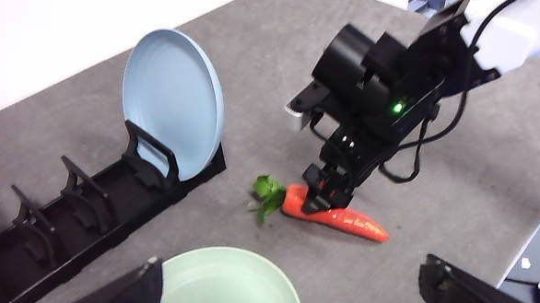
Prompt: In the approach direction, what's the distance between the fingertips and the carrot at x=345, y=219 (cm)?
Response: The carrot at x=345, y=219 is 35.8 cm ahead.

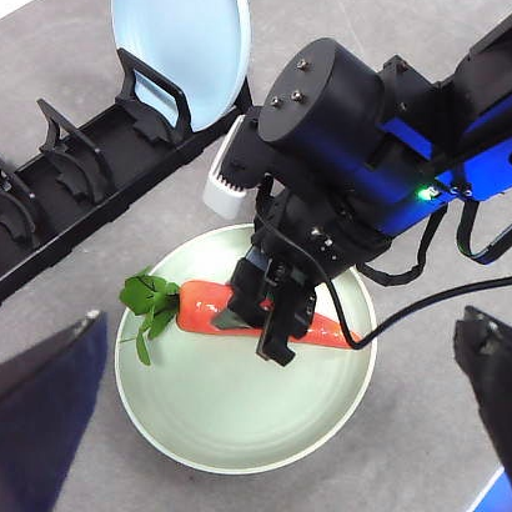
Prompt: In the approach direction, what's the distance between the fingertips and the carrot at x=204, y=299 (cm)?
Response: The carrot at x=204, y=299 is 27.6 cm ahead.

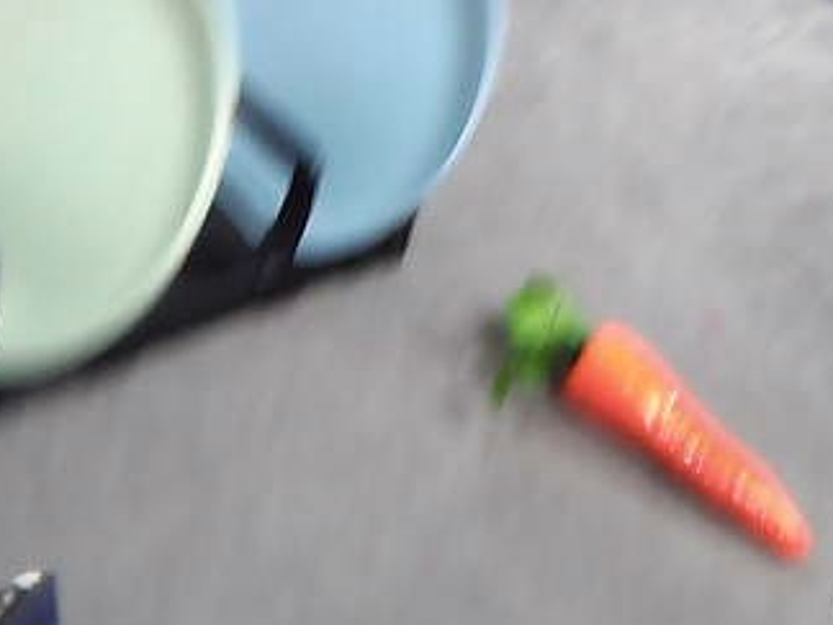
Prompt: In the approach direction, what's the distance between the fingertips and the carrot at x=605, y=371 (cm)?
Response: The carrot at x=605, y=371 is 39.3 cm ahead.

